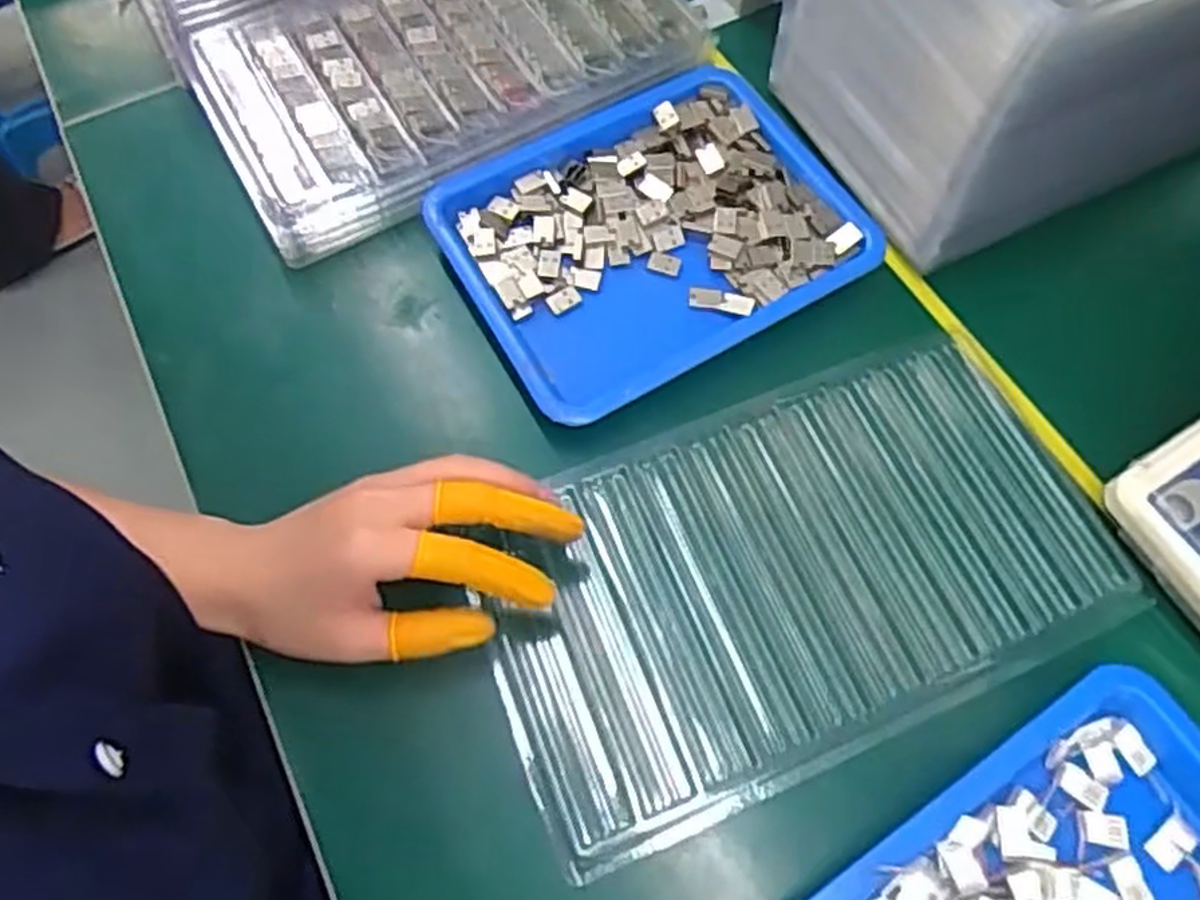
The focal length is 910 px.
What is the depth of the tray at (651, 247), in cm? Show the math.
Edges: (484, 329), (811, 151)
True size ≈ 21.4 cm
Size in pixels = √((811 − 484)² + (329 − 151)²) = 372 px
Depth = focal length × true size / size in pixels = 910 × 21.4 / 372 = 52.3 cm
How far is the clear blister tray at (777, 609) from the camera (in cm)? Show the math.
Edges: (508, 733), (1054, 464)
True size ≈ 29.2 cm
Size in pixels = √((1054 − 508)² + (733 − 464)²) = 609 px
Depth = focal length × true size / size in pixels = 910 × 29.2 / 609 = 43.6 cm
